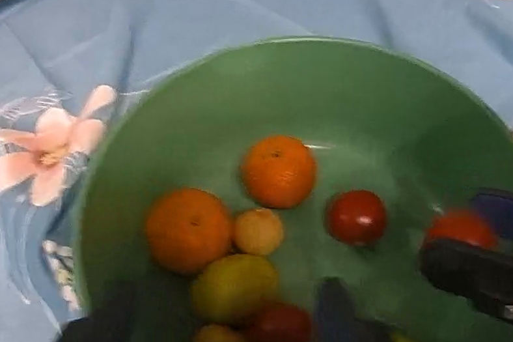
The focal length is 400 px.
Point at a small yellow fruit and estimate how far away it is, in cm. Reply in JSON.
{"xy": [259, 230], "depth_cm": 20.5}
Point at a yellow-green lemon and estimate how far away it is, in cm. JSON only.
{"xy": [234, 288], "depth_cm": 17.8}
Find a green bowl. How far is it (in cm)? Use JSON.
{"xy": [366, 84], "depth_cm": 21.3}
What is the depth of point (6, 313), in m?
0.21
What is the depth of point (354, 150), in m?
0.24
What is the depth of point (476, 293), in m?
0.10
